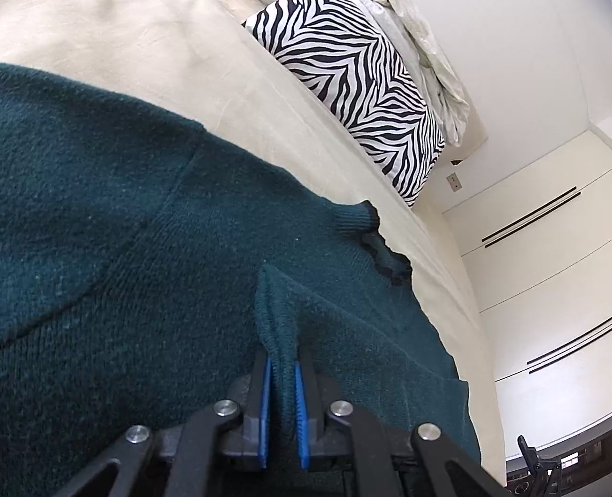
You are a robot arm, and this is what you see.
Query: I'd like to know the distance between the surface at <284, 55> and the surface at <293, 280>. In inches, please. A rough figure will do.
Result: Best guess: 21 inches.
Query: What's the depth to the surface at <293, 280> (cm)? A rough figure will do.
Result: It's 15 centimeters away.
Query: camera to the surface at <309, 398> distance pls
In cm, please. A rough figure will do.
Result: I'd say 8 centimeters.
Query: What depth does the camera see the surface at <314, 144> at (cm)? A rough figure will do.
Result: Around 31 centimeters.
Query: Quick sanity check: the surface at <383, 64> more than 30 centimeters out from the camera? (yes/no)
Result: yes
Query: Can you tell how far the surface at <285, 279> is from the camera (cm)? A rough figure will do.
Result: I'd estimate 15 centimeters.
